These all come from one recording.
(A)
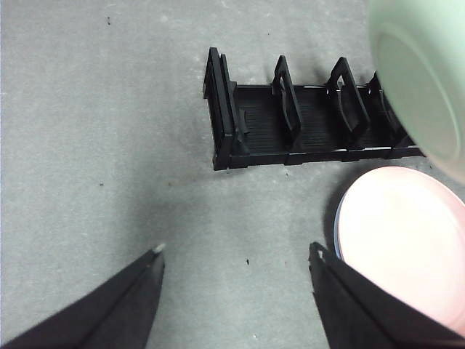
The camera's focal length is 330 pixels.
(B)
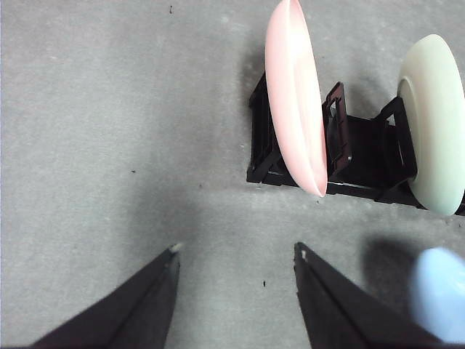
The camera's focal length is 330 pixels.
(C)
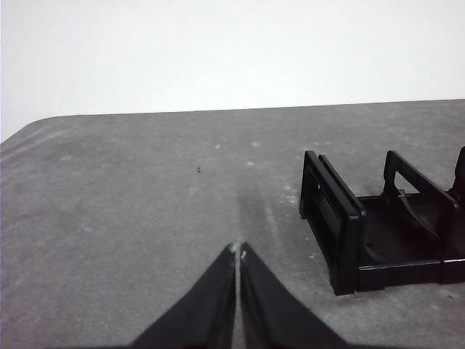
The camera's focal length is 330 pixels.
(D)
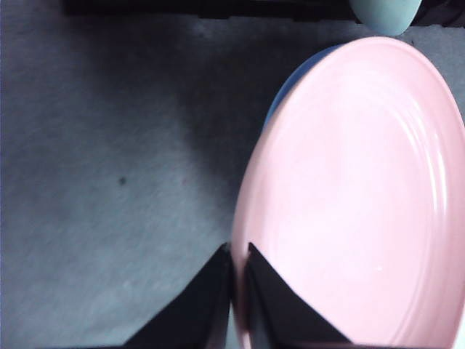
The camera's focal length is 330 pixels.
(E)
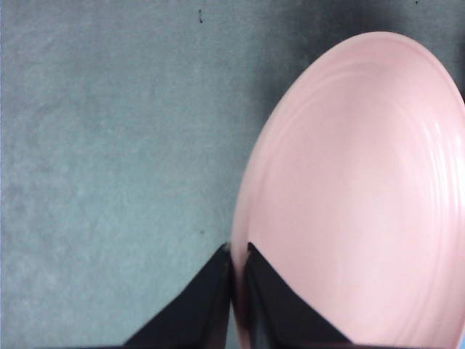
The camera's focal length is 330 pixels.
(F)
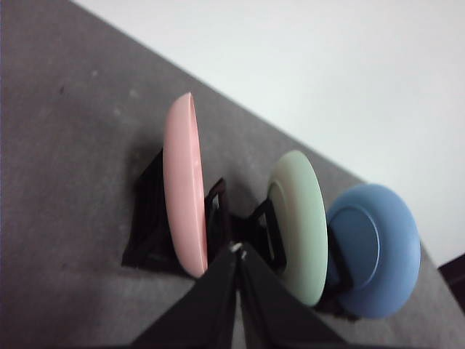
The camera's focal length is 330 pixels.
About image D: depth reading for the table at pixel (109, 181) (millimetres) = 228
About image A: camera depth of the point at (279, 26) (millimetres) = 527
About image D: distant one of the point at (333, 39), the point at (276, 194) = point at (333, 39)
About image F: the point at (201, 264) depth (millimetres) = 285
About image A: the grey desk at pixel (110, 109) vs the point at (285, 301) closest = point at (285, 301)
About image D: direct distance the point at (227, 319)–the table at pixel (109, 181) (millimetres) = 154
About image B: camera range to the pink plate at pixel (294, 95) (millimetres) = 250
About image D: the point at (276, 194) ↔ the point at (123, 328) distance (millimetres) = 173
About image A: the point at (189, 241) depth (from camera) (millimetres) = 354
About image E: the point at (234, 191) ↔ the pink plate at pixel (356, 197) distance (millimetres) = 190
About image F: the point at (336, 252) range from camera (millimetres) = 482
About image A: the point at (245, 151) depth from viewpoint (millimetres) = 388
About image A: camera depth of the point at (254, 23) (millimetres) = 519
